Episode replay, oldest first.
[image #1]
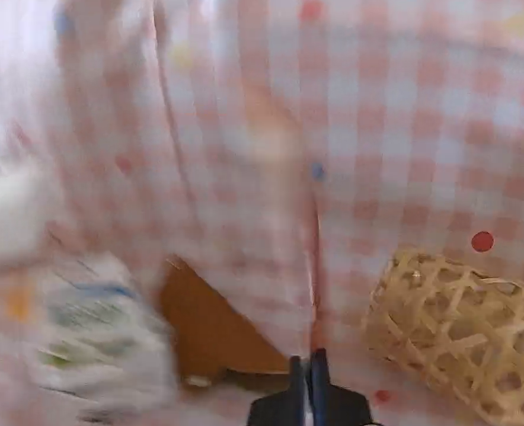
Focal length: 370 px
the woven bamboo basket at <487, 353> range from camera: 5.6 inches.
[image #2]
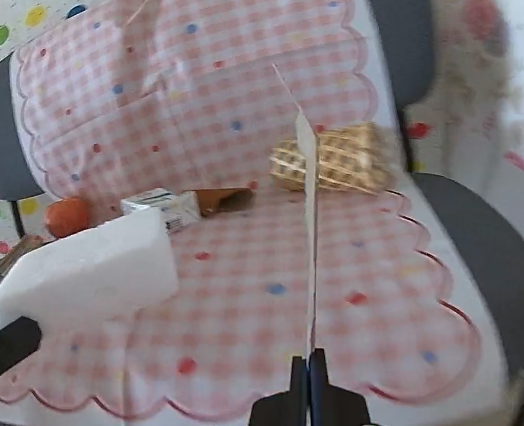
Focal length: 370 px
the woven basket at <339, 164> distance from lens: 16.6 inches.
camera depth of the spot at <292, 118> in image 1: 7.7 inches.
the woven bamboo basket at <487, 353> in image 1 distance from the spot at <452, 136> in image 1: 4.5 inches.
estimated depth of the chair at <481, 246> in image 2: 11.8 inches.
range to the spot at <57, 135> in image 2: 20.6 inches.
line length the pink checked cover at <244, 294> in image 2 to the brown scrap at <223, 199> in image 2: 7.2 inches.
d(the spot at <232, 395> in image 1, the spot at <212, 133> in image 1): 6.0 inches.
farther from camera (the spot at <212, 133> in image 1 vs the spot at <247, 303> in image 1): The spot at <247, 303> in image 1.
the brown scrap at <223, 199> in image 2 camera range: 18.8 inches.
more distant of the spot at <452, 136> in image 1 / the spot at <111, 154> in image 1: The spot at <111, 154> in image 1.
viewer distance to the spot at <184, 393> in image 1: 7.3 inches.
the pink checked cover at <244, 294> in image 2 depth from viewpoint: 12.7 inches.
